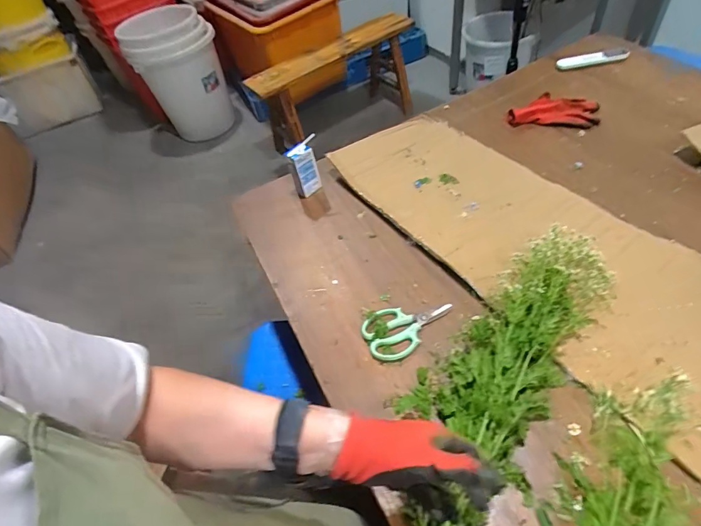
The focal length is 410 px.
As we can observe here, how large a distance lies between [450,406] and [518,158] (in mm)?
648

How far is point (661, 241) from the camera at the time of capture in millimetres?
723

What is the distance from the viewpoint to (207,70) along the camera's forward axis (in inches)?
96.46

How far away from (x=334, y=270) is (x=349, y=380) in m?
0.230

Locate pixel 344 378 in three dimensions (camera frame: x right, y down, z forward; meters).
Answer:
(-0.010, 0.184, 0.656)

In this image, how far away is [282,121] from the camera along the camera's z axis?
7.186 feet

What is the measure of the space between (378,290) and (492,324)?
0.686 ft

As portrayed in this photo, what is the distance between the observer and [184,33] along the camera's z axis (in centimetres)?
238.1

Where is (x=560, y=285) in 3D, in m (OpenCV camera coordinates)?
(0.327, 0.036, 0.642)

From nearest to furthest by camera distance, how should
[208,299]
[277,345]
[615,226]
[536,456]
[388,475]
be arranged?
[388,475] < [536,456] < [615,226] < [277,345] < [208,299]

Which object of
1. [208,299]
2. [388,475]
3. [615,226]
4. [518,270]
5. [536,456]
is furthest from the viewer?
[208,299]

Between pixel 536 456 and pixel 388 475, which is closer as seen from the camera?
pixel 388 475

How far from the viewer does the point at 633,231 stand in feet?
2.458

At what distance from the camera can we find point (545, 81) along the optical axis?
4.058 ft

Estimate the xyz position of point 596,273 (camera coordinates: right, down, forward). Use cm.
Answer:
(41.9, 1.9, 70.1)

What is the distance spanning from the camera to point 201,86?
2445mm

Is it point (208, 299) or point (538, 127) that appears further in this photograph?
point (208, 299)

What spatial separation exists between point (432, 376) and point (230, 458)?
0.340 metres

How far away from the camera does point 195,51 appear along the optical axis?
2420mm

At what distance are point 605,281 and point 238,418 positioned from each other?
2.040 feet

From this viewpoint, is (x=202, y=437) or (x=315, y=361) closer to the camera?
(x=202, y=437)

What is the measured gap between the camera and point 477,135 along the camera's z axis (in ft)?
3.405

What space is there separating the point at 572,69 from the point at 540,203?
0.714 metres
